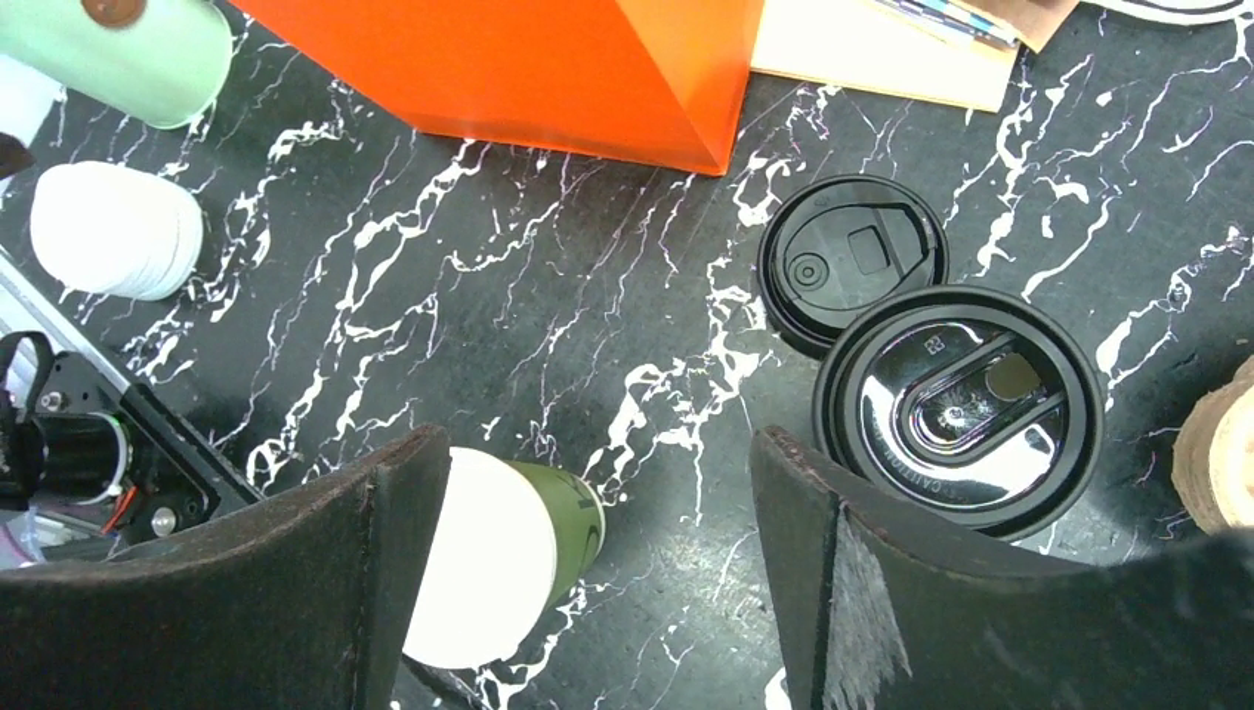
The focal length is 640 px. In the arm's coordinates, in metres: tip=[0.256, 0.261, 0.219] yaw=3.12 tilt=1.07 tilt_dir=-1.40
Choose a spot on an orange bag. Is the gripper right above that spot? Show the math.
Orange bag: at (602, 77)
Where the gripper would land: (731, 453)
Offset right in the image ≈ -0.028 m
Offset up in the image ≈ 0.148 m
Image right, in the arm's axes = (cos(yaw), sin(yaw)) = (cos(3.12), sin(3.12)) = (-1.000, 0.022)
Image up, in the arm's axes = (-sin(yaw), cos(yaw)) = (-0.022, -1.000)
Move = offset right * image right + offset up * image up = -0.028 * (-1.000, 0.022) + 0.148 * (-0.022, -1.000) = (0.025, -0.149) m
New position = tip + move = (0.256, 0.261) + (0.025, -0.149) = (0.281, 0.112) m
Length of the move = sqrt(0.025^2 + (-0.149)^2) = 0.151 m
Lined up (within 0.02 m)? 0.151 >= 0.02, so no
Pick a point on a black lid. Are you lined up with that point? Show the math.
Black lid: at (851, 250)
Where the gripper would land: (731, 453)
Offset right in the image ≈ 0.065 m
Offset up in the image ≈ 0.092 m
Image right, in the arm's axes = (cos(yaw), sin(yaw)) = (cos(3.12), sin(3.12)) = (-1.000, 0.022)
Image up, in the arm's axes = (-sin(yaw), cos(yaw)) = (-0.022, -1.000)
Move = offset right * image right + offset up * image up = 0.065 * (-1.000, 0.022) + 0.092 * (-0.022, -1.000) = (-0.067, -0.091) m
New position = tip + move = (0.256, 0.261) + (-0.067, -0.091) = (0.189, 0.170) m
Length of the move = sqrt((-0.067)^2 + (-0.091)^2) = 0.113 m
Lined up (within 0.02 m)? 0.113 >= 0.02, so no
